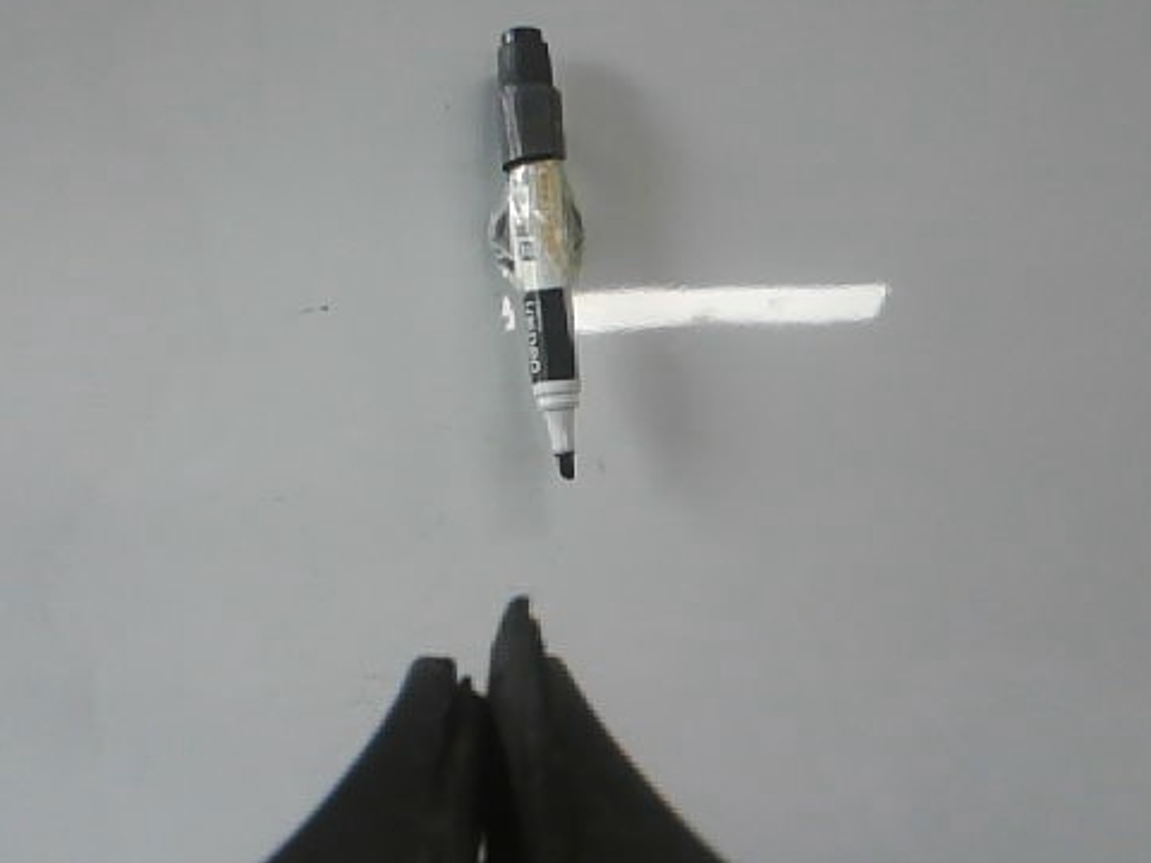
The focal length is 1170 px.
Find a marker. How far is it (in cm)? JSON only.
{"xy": [534, 233], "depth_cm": 35.2}
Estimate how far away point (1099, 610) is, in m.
0.393
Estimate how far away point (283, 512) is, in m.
0.378
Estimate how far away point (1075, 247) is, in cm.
38.6
